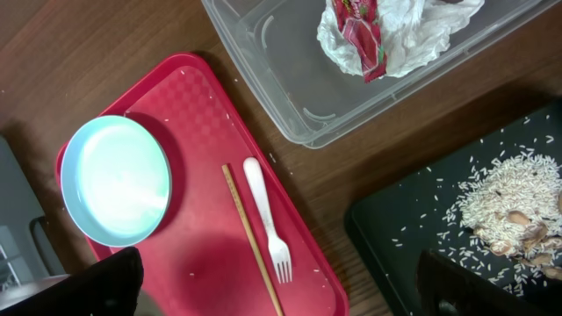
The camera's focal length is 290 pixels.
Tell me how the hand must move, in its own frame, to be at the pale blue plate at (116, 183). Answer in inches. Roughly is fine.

left 9, down 5 and forward 11

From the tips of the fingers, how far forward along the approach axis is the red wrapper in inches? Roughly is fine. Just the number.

10

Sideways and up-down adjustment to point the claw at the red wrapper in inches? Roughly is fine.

right 3 and up 2

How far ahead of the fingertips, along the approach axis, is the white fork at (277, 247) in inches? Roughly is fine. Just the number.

8

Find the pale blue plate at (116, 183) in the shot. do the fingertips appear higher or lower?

lower

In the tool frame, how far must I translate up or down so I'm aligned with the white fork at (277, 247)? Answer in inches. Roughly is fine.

down 7

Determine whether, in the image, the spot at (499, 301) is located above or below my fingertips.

below

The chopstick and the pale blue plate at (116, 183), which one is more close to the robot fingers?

chopstick

